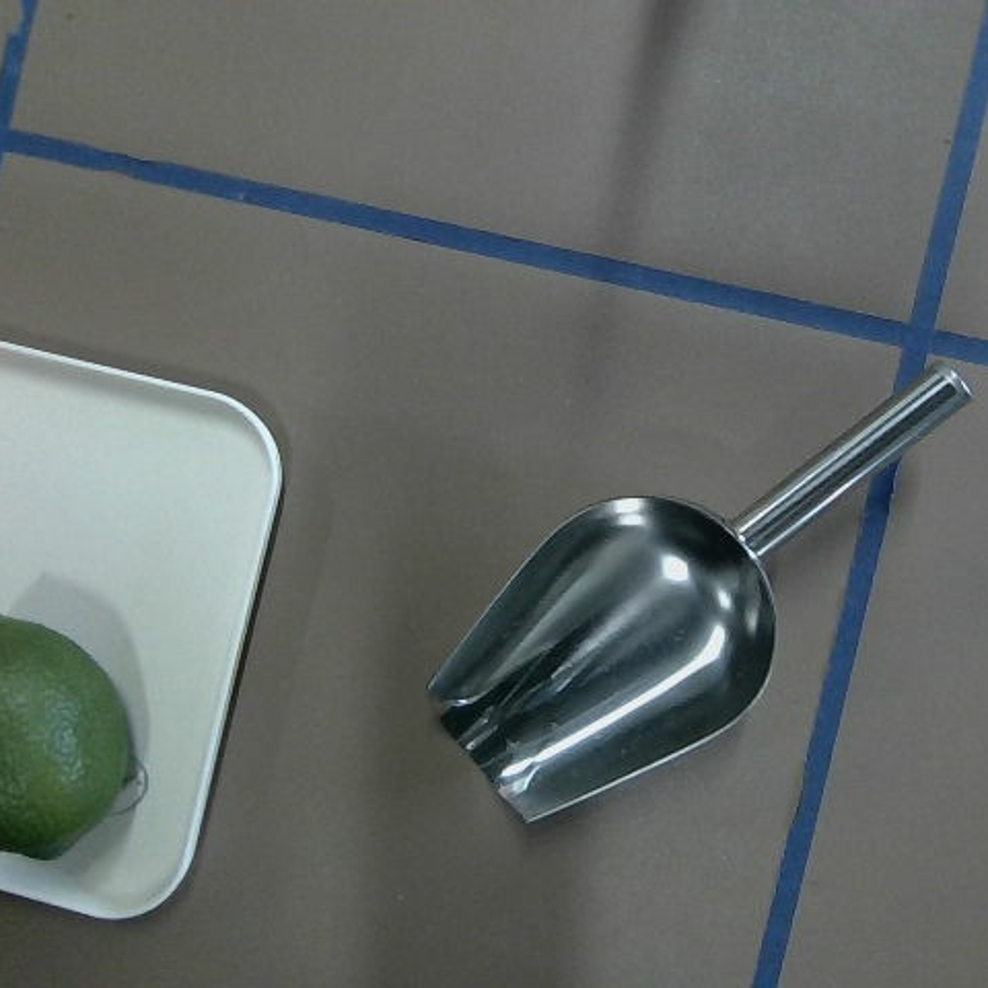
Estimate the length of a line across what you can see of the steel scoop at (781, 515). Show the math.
Real span ≈ 23.6 cm
Edge pixels: (476, 762), (955, 375)
Span in pixels = √((955 − 476)² + (762 − 375)²) = 616 px
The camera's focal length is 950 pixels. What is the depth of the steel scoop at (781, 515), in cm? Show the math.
Depth = focal length × real span ÷ span in pixels = 950 × 23.6 ÷ 616 = 36.4 cm
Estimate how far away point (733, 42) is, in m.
0.39
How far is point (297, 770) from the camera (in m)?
0.40
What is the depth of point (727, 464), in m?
0.39
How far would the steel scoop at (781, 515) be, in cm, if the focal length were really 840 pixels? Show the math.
Depth = focal length × real span ÷ span in pixels = 840 × 23.6 ÷ 616 = 32.2 cm
